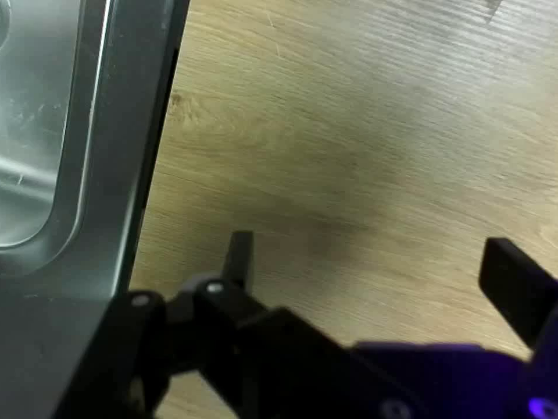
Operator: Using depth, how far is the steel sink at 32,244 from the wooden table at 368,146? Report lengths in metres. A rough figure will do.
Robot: 0.33
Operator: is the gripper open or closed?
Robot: it's open
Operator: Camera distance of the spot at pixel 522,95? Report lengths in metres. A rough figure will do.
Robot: 0.32
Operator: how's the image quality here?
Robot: a bit soft, with some glare
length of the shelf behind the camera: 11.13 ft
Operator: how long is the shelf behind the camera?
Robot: the shelf behind the camera is 11.13 ft long.
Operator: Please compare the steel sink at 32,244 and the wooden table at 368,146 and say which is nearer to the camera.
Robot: wooden table
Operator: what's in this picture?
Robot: a black gripper is over a light wood-grain surface, with part of a metal sink on the left.
